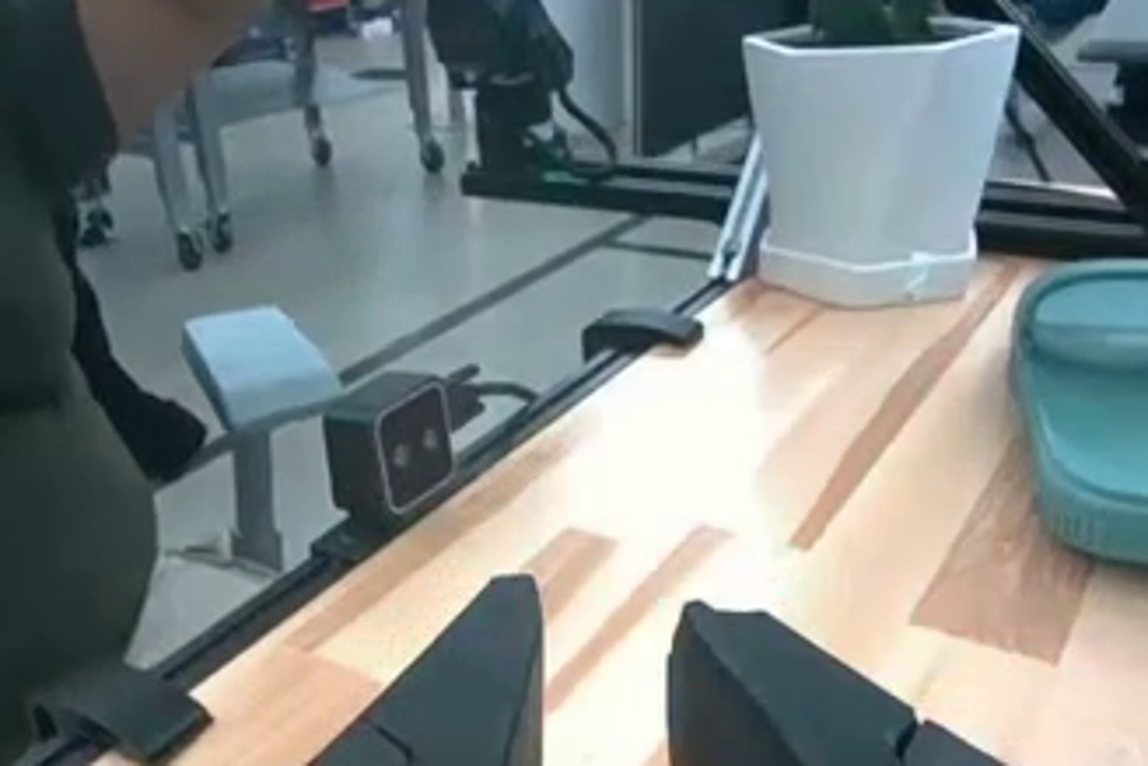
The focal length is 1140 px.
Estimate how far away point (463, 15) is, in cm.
82.3
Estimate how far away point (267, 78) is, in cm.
400.8
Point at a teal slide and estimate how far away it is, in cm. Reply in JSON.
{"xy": [1146, 341], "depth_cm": 50.3}
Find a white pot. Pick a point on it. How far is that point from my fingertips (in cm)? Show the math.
Where the fingertips would meet: at (600, 612), depth ≈ 10.9 cm
White pot: at (876, 117), depth ≈ 58.5 cm
Ahead = object depth − fingertip depth = 58.5 − 10.9 = 47.6 cm
Right of the fingertips ≈ 18.9 cm
Down from the fingertips ≈ -17.4 cm
Distance = √(ahead² + right² + down²) = √(47.6² + 18.9² + (-17.4)²) = 54.1 cm
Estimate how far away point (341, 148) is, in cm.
467.0
